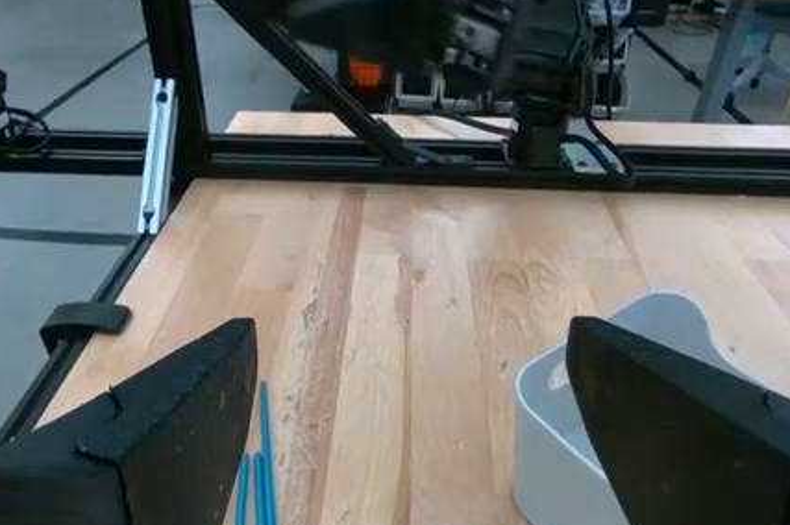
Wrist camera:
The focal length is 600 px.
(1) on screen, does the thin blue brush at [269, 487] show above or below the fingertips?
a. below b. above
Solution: a
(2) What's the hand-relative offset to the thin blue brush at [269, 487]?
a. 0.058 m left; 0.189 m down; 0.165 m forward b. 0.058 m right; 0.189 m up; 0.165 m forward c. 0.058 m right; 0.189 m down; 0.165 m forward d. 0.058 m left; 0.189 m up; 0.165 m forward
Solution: a
